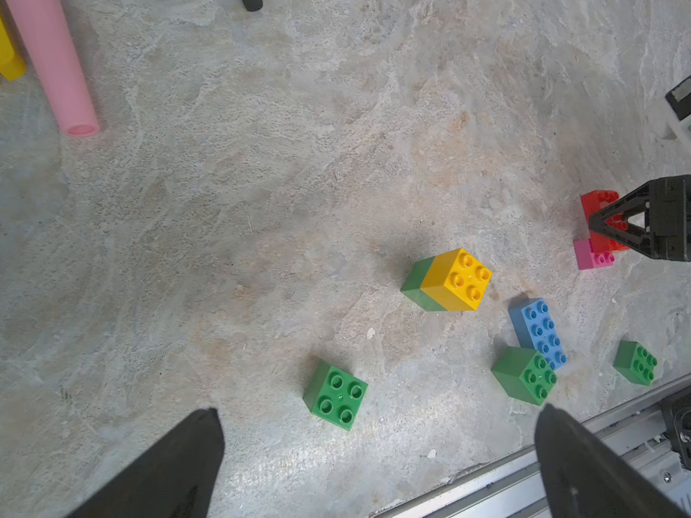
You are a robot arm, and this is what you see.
What lateral offset separates the small pink brick at (591, 256) from the gripper's fingertips?
My estimate is 23.4 cm right.
Estimate how much forward motion is left before the fingertips draw even with the small pink brick at (591, 256).
Close to 25.8 cm.
